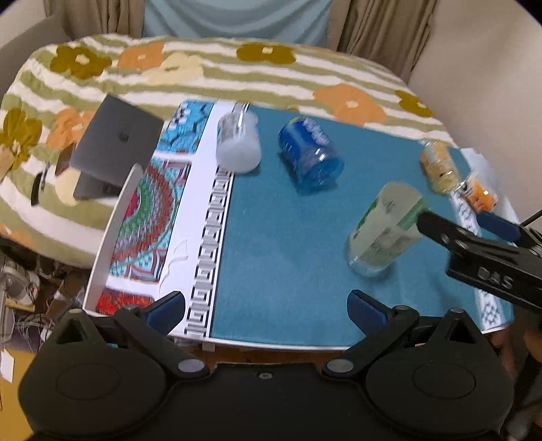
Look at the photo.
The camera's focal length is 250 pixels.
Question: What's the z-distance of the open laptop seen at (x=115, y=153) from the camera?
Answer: 0.515 m

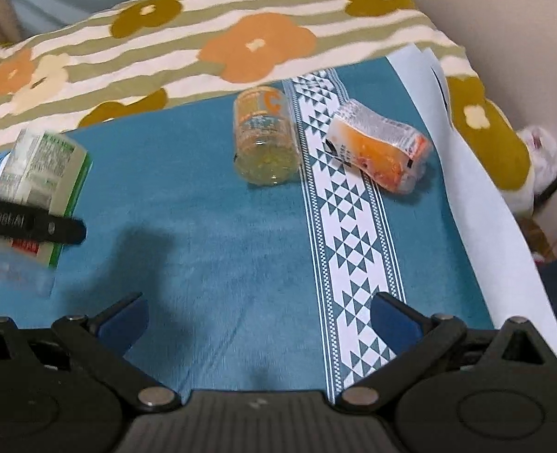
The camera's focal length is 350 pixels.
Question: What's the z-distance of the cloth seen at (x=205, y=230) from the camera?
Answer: 0.318 m

